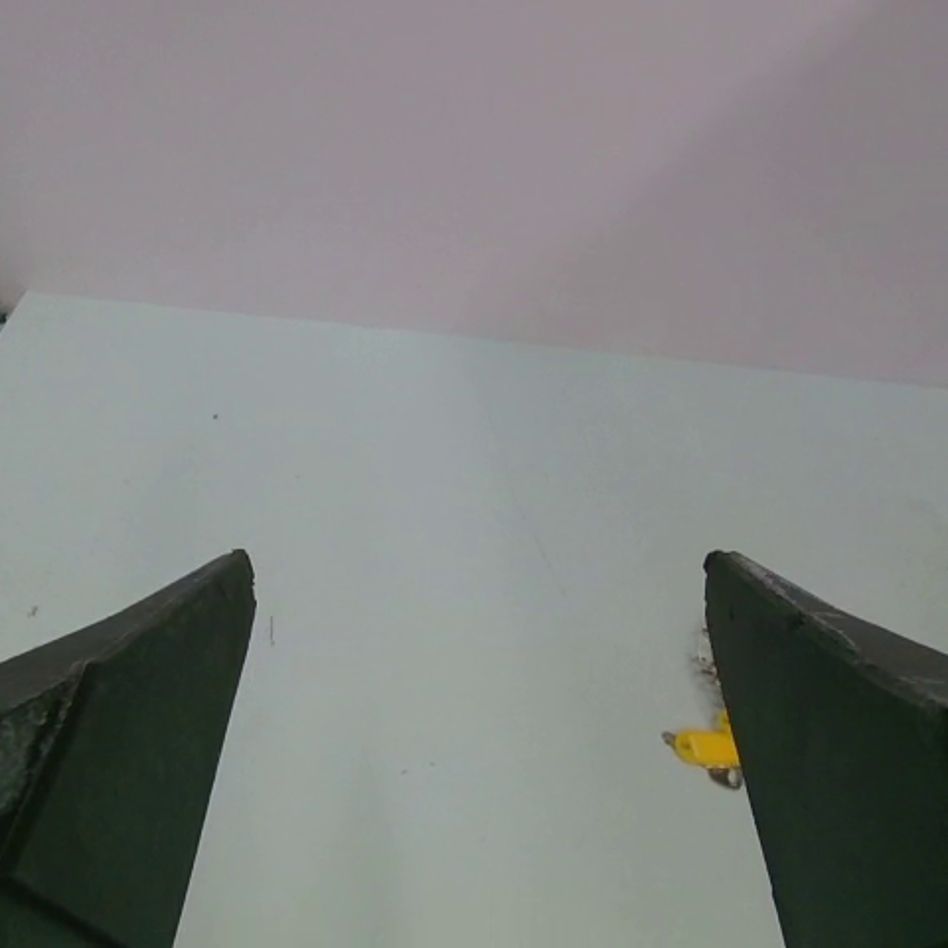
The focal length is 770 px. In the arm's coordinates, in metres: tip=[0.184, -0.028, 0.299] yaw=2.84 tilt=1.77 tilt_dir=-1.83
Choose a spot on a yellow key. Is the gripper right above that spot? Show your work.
Yellow key: at (704, 747)
Going straight down, the gripper lands: below the picture
Error right in the picture: about 0.200 m
Error up in the picture: about 0.164 m
Picture right, in the arm's axes = (cos(yaw), sin(yaw)) = (cos(2.84), sin(2.84)) = (-0.955, 0.297)
Picture up, in the arm's axes = (-sin(yaw), cos(yaw)) = (-0.297, -0.955)
Move = error right * picture right + error up * picture up = 0.200 * (-0.955, 0.297) + 0.164 * (-0.297, -0.955) = (-0.240, -0.097) m
Target = tip + move = (0.184, -0.028) + (-0.240, -0.097) = (-0.056, -0.125) m
Distance to move = sqrt((-0.240)^2 + (-0.097)^2) = 0.259 m
Lined up (within 0.02 m)? 0.259 >= 0.02, so no
